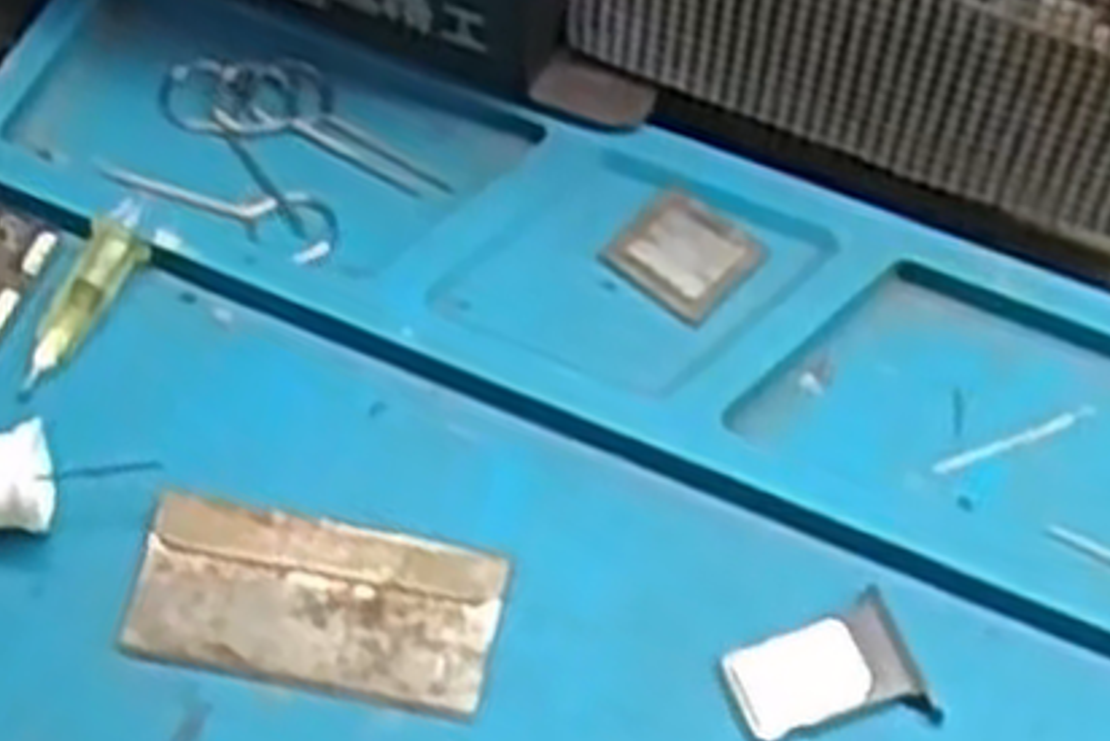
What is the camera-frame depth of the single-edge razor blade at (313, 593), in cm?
22.6
